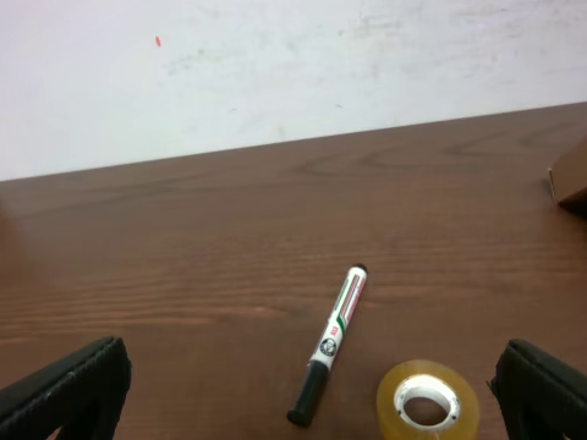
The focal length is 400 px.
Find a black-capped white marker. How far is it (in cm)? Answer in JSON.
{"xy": [321, 362], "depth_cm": 25.9}
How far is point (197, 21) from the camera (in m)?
0.517
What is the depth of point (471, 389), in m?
0.244
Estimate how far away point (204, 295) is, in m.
0.351
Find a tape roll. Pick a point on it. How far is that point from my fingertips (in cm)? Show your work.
Where the fingertips would meet: pixel (303, 361), depth ≈ 9.5 cm
Tape roll: pixel (423, 379), depth ≈ 23.2 cm
Forward = object depth − fingertip depth = 23.2 − 9.5 = 13.7 cm
Right of the fingertips ≈ 6.9 cm
Down from the fingertips ≈ 5.9 cm
Distance = √(forward² + right² + down²) = √(13.7² + 6.9² + 5.9²) = 16.4 cm
